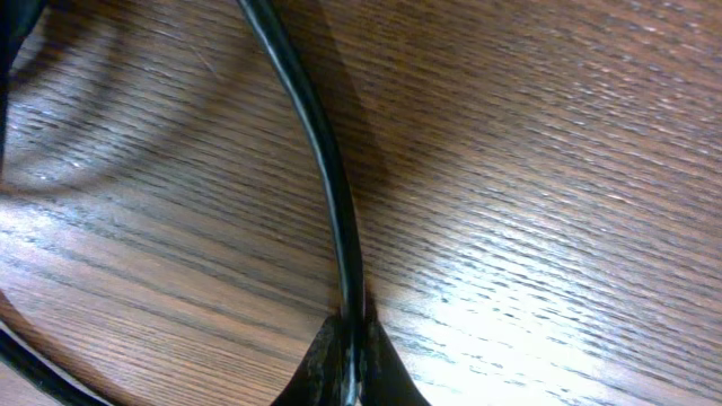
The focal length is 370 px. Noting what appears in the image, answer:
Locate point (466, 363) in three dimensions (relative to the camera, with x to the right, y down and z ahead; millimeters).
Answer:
(29, 43, 97)

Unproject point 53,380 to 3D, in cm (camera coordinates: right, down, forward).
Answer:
(-9.8, 5.8, 11.7)

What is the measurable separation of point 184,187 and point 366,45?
0.174 feet

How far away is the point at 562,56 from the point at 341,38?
4.1cm

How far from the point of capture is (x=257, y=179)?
84 millimetres

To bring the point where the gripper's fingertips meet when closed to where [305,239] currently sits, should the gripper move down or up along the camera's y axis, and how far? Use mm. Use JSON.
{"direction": "up", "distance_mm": 26}

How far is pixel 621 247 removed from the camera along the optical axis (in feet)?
0.262

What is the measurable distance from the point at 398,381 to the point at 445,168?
4.2cm

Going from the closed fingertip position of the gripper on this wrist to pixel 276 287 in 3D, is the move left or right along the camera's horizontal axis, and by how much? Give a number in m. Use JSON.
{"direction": "left", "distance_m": 0.021}

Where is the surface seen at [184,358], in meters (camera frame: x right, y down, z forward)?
(-0.052, 0.047, 0.109)

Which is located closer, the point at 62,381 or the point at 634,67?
the point at 634,67

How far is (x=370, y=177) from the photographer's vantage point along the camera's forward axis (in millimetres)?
80

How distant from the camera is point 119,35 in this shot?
2.94 inches

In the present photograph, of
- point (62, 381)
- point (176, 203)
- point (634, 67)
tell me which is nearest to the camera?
point (634, 67)

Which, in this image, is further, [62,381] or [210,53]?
[62,381]

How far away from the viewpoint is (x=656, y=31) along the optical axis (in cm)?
6.4

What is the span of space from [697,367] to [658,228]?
4.2 centimetres

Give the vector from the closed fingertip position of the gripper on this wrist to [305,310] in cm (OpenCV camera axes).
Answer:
(-1.4, -0.6, 0.2)

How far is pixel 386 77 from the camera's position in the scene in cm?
7.2

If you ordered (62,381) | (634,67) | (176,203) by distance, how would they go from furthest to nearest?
(62,381)
(176,203)
(634,67)

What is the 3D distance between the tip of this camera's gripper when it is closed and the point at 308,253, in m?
0.026

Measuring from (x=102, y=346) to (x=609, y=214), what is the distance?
14.3 centimetres

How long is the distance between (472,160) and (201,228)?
0.216ft

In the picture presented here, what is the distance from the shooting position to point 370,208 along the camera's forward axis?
8.3 centimetres

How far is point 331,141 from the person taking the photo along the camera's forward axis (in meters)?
0.076

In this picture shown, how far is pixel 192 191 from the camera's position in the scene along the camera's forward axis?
0.087m
